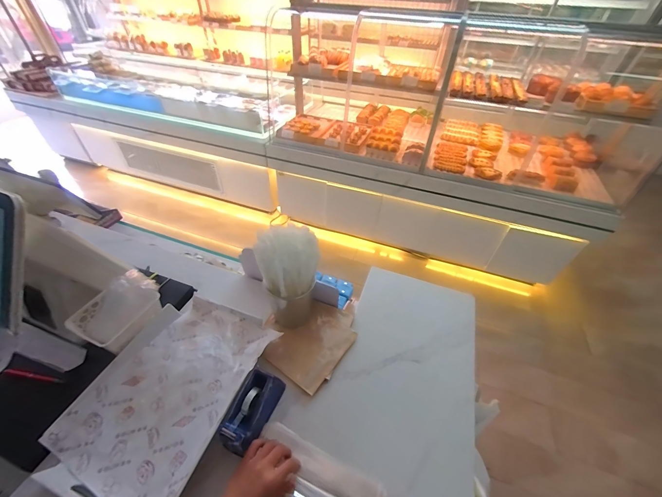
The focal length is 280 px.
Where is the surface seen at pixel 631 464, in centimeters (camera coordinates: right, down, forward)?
(131.0, 94.0, 122.1)

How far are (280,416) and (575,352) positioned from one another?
76.13 inches

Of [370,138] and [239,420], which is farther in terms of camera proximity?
[370,138]

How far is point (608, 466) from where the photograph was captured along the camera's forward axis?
124.2 cm

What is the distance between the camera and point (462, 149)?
73.09 inches

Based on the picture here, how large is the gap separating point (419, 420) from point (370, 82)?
1.813m

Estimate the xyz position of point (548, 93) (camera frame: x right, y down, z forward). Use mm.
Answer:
(1179, -839, 1514)

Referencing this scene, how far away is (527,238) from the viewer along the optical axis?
5.717ft

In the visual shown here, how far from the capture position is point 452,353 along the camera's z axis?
65.0cm

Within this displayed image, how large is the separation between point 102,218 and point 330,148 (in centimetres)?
126.4

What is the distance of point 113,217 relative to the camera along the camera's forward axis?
1.263 m

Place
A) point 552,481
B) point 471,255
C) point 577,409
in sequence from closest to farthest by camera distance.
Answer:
point 552,481 < point 577,409 < point 471,255

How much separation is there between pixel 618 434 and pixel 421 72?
6.775ft

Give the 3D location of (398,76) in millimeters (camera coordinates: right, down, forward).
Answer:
(409, -1036, 1684)

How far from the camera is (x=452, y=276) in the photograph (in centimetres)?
216.0

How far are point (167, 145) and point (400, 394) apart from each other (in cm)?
257.1

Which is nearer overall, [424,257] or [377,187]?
[377,187]

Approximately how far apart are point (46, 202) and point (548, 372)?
2147 millimetres

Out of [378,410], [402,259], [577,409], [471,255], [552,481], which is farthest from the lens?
[402,259]

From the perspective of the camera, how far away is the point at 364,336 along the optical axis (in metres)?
0.696

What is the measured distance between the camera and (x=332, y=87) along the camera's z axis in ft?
8.466

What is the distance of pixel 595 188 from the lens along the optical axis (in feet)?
5.221

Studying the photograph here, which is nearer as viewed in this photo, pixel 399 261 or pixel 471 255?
pixel 471 255
